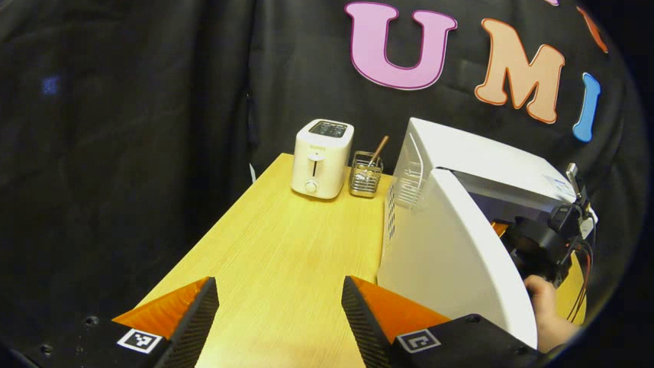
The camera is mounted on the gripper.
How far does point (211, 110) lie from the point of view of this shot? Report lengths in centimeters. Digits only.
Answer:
60.3
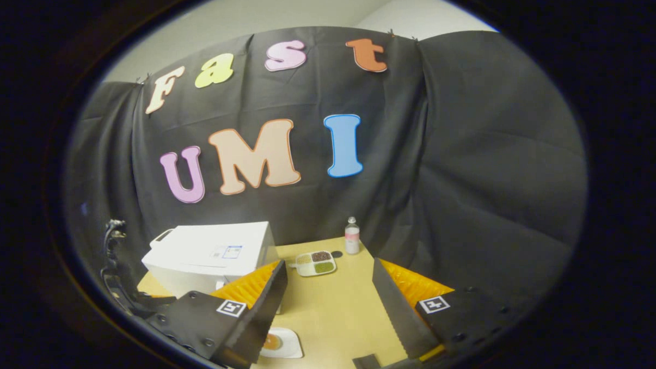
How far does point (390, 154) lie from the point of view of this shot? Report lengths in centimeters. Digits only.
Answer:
74.4
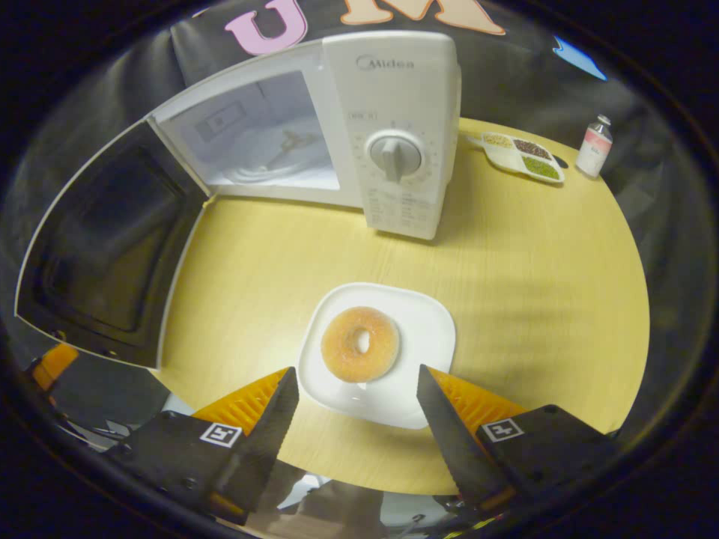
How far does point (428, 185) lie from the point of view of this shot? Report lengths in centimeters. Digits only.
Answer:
18.7
